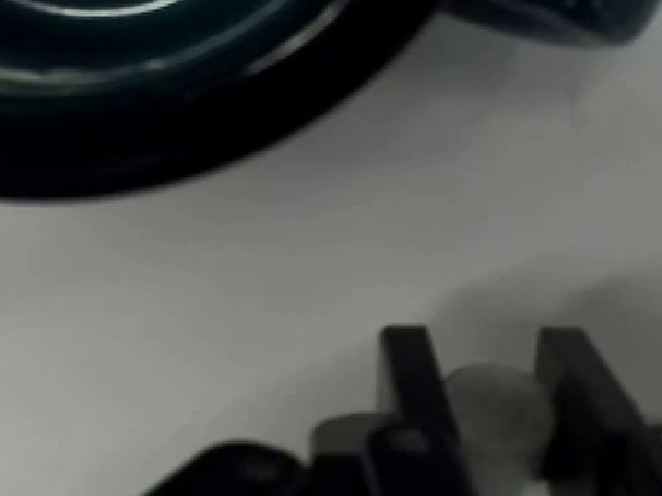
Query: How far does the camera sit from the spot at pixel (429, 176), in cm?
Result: 20.5 cm
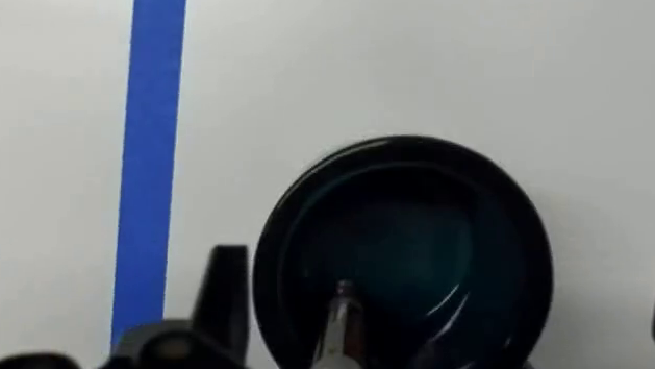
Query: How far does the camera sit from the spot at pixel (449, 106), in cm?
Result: 35.2 cm
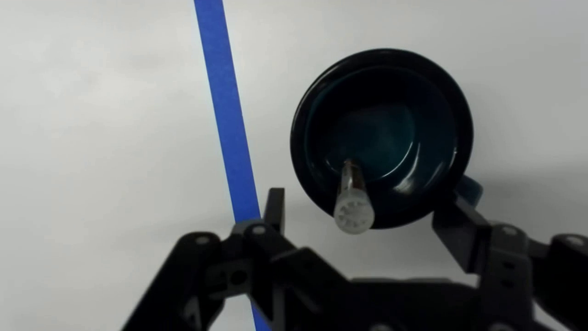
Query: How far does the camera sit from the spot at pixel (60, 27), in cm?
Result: 29.2 cm
